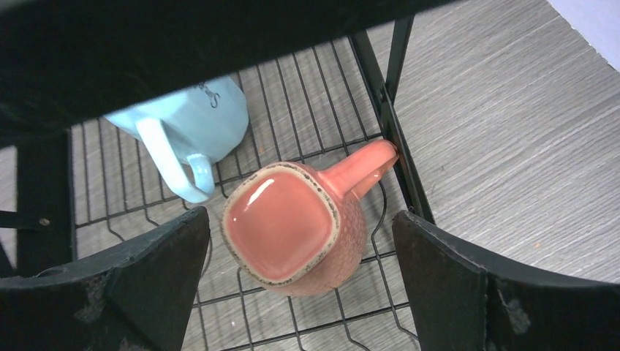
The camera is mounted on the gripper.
Would a straight-line move of 200 mm from the gripper's fingertips be too short to reach the light blue cup seen at x=188, y=124? True or false? False.
If the light blue cup seen at x=188, y=124 stays put, which way does the pink cup seen at x=293, y=222 go to reach it, right or left? left
is the pink cup seen at x=293, y=222 down or up from the light blue cup seen at x=188, y=124 in the photo? one word answer down
